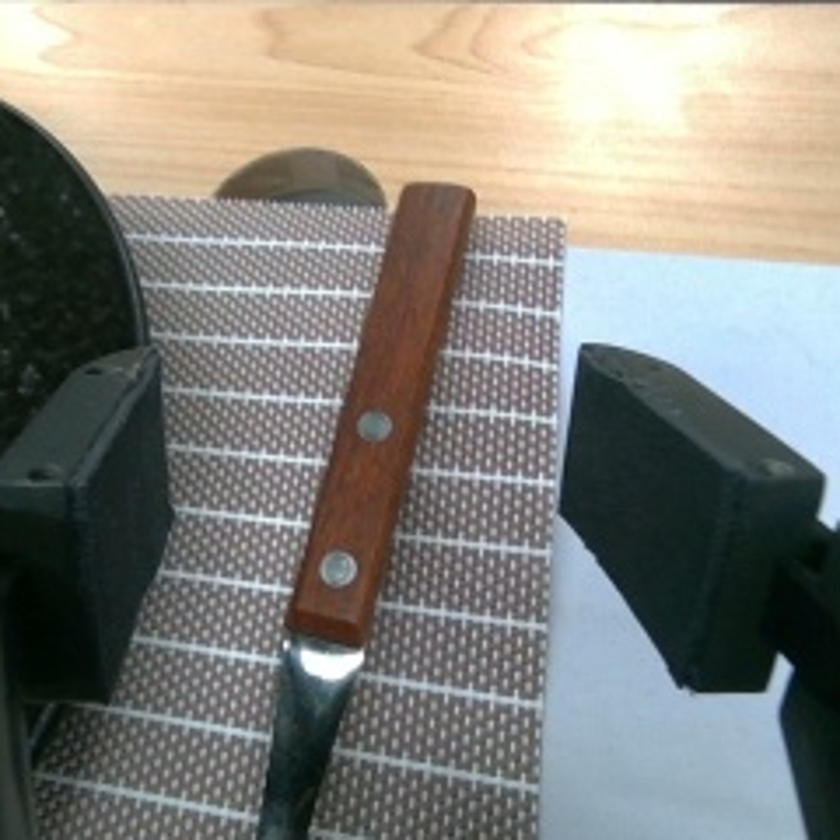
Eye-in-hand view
In this picture, how far from the camera is the placemat? Give it in millimetres. Use a full sentence. The distance between the camera and the placemat comes out to 169 mm.
Would you mind estimating how wide the riveted brown handle is? Give it in millimetres. Answer in a sentence. The breadth of the riveted brown handle is about 14 mm.
Could you work out the distance between the riveted brown handle at (383,411) and the placemat at (257,271)? Give it in millimetres. Answer in a sentence. A straight line from the riveted brown handle at (383,411) to the placemat at (257,271) would be 52 mm long.
